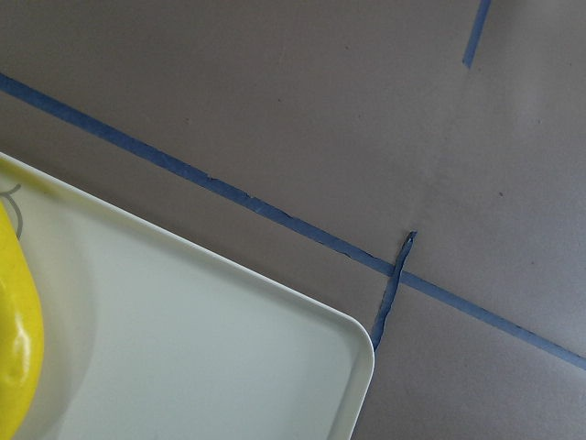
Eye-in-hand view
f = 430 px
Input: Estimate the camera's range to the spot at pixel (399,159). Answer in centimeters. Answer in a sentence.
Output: The image puts the spot at pixel (399,159) at a depth of 35.8 cm.
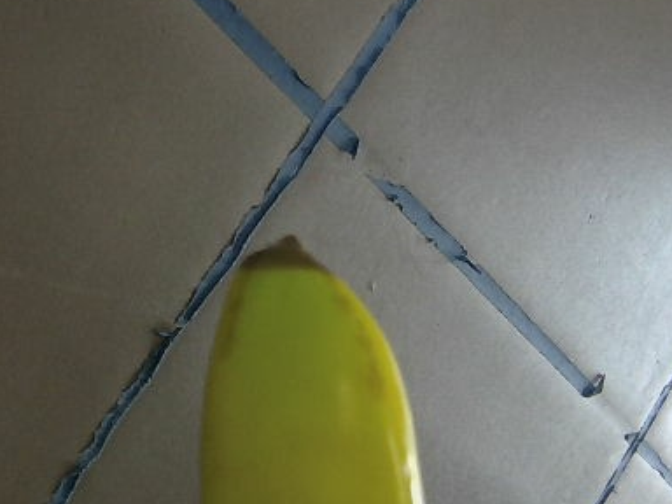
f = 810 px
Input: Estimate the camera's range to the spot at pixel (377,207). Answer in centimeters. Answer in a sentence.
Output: The image puts the spot at pixel (377,207) at a depth of 37.6 cm.
